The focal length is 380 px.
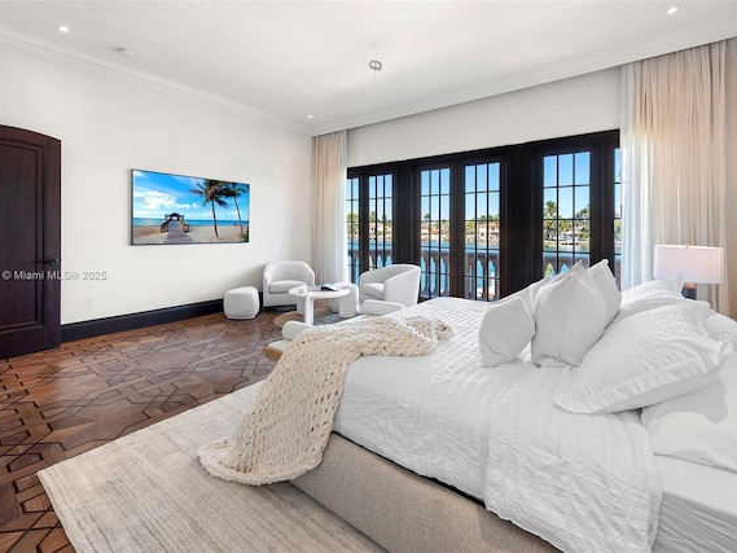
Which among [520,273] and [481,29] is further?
[520,273]

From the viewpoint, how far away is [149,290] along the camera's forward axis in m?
4.80

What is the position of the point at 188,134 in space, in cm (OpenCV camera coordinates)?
(-248, -196, 512)

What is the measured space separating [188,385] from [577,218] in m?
4.58

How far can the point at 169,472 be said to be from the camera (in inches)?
72.8

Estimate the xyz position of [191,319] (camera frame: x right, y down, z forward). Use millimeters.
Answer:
(-2501, 599, 5246)

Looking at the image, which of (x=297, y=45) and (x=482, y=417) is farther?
(x=297, y=45)

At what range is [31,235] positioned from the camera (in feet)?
12.0

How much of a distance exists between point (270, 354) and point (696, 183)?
14.1 feet

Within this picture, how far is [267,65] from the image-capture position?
4341 millimetres

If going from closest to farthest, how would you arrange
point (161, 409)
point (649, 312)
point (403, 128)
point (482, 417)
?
point (482, 417)
point (649, 312)
point (161, 409)
point (403, 128)

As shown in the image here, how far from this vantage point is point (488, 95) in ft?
16.4

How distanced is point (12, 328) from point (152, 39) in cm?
317

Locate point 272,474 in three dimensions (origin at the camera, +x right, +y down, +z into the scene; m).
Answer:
(-0.42, 0.86, 1.63)

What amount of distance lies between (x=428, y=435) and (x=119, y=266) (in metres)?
4.58

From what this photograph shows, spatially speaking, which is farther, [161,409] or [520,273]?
[520,273]

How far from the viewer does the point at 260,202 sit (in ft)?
20.2

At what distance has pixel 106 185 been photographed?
4341 millimetres

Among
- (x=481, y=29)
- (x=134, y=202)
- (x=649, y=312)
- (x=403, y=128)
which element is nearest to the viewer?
(x=649, y=312)

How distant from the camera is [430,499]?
1276 millimetres

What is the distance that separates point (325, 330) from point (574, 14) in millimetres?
3643

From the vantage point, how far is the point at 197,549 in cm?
140

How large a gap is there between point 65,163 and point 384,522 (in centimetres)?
472
